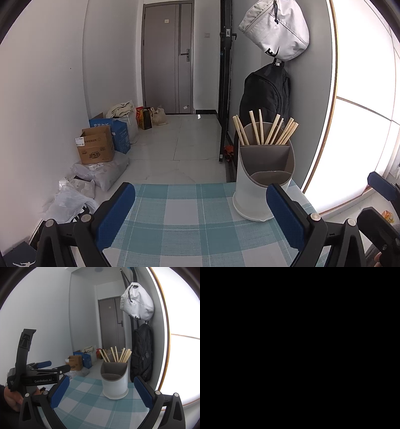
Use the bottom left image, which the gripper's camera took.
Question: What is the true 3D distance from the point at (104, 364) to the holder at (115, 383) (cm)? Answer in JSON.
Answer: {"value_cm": 10.3}

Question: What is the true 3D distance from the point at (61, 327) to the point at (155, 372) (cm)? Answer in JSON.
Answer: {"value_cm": 141.6}

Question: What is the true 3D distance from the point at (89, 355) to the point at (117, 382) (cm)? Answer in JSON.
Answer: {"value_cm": 136.6}

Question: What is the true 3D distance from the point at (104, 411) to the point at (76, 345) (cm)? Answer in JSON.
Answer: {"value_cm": 154.7}

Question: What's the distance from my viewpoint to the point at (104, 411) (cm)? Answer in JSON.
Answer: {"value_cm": 21.9}

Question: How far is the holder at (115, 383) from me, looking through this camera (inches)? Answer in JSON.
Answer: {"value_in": 9.7}

